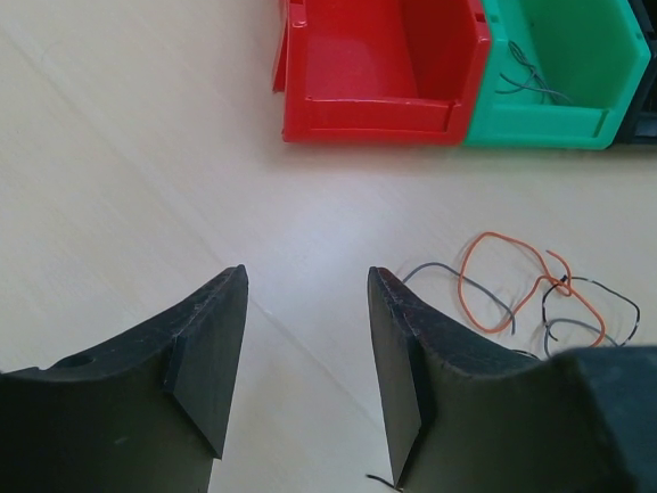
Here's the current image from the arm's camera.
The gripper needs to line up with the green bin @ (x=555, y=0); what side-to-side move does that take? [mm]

right 193 mm

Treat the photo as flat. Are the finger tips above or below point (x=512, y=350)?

above

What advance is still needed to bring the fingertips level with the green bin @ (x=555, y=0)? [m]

approximately 0.283 m

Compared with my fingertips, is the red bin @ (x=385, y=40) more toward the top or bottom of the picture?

top

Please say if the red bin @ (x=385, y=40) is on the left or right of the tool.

right

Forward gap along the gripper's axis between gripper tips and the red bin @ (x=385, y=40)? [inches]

approximately 9.5 in

